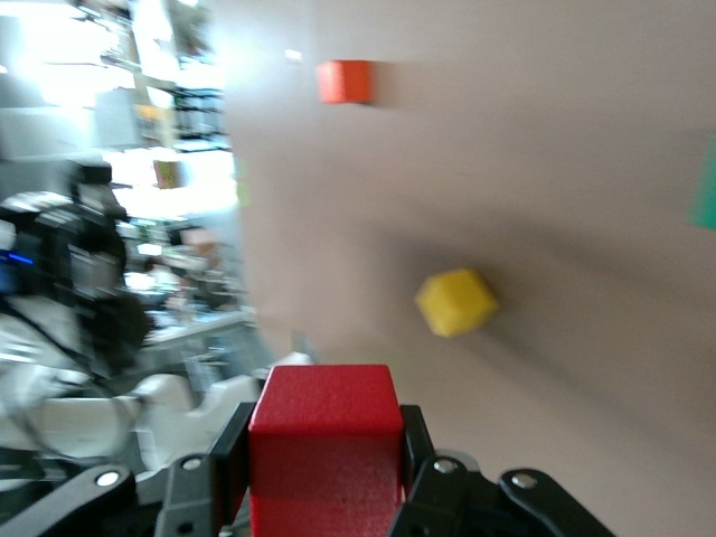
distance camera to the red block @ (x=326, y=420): 14.1 cm.
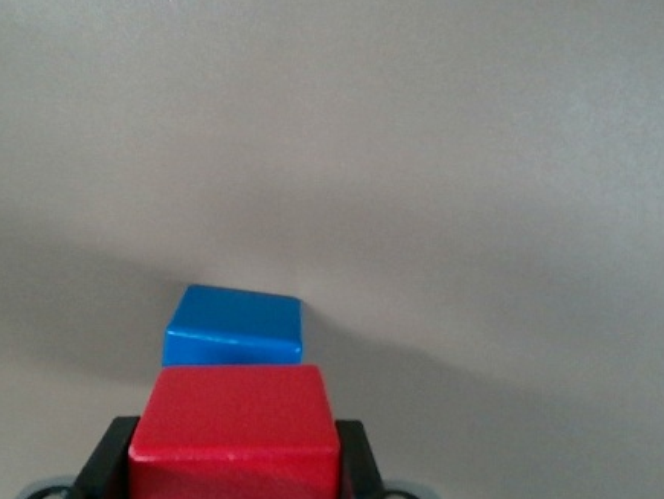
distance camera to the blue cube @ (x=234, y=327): 21.6 cm.
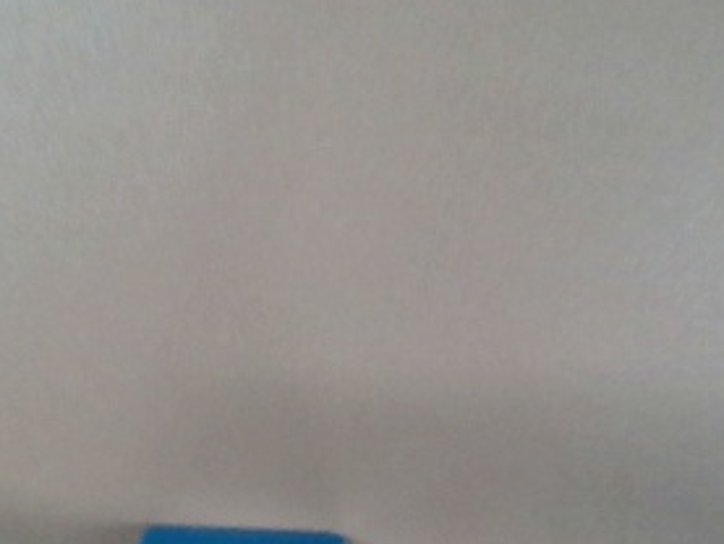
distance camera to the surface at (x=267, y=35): 23.2 cm.
